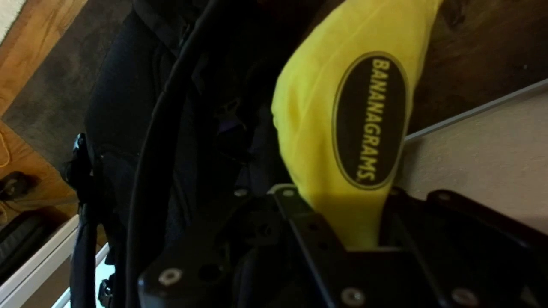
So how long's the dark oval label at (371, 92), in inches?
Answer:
It comes to about 1.9 inches.
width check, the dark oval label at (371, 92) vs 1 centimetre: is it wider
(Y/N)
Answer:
Y.
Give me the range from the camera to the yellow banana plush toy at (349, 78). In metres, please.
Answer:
Close to 0.112 metres.
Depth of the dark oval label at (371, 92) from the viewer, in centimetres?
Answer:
Approximately 11.2 centimetres.
